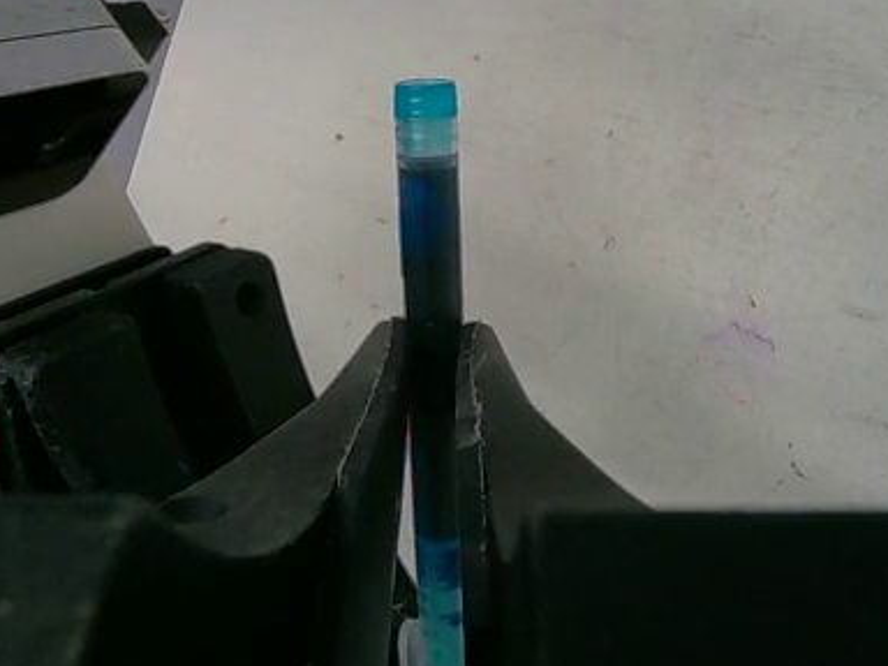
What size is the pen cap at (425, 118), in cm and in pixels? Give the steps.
Real size ≈ 1.2 cm
Opposite edges: (425, 79), (425, 156)
Size in pixels = 156 - 79 = 77 px
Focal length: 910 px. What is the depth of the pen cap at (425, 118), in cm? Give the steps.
Distance from the camera = focal length · real size / size in pixels = 910 · 1.2 / 77 = 14.2 cm
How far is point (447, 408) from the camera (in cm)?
14.8
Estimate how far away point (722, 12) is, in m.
0.339
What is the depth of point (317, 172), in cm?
51.0
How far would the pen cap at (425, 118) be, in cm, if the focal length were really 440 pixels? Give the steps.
Distance from the camera = focal length · real size / size in pixels = 440 · 1.2 / 77 = 6.9 cm
